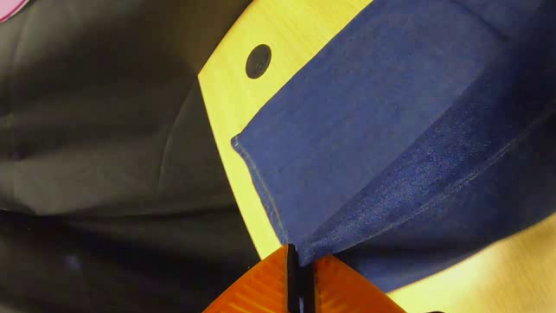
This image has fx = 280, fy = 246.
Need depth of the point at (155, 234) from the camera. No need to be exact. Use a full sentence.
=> The point at (155, 234) lies at roughly 66 cm from the camera.
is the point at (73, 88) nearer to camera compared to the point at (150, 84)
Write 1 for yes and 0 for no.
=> 1
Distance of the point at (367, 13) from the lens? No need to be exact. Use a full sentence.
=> The point at (367, 13) sits 20 cm from the camera.
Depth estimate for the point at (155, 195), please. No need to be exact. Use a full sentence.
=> Measured from the camera, the point at (155, 195) is 68 cm away.
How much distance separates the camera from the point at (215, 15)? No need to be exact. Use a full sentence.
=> From where the picture was taken, the point at (215, 15) is about 38 cm away.
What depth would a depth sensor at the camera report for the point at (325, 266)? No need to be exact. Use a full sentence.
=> The depth of the point at (325, 266) is 12 cm.
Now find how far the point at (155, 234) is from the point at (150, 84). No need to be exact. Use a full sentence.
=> The straight-line distance between the point at (150, 84) and the point at (155, 234) is 45 cm.
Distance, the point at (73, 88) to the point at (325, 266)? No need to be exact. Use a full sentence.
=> The 3D distance between the point at (73, 88) and the point at (325, 266) comes to 48 cm.
